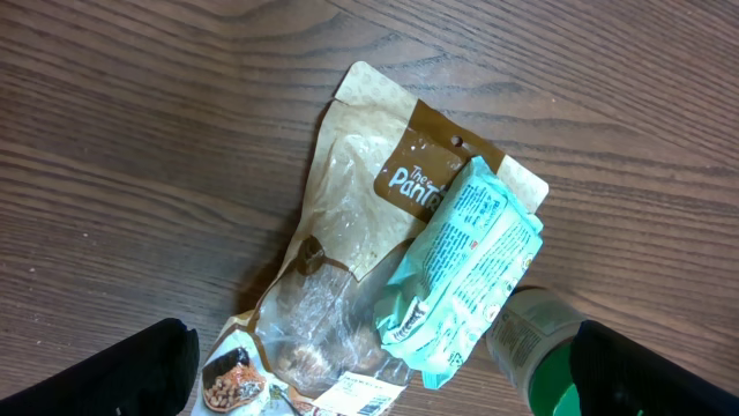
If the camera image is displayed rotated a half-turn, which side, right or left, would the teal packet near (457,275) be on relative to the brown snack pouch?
left
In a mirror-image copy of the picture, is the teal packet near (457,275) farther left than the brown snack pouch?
yes
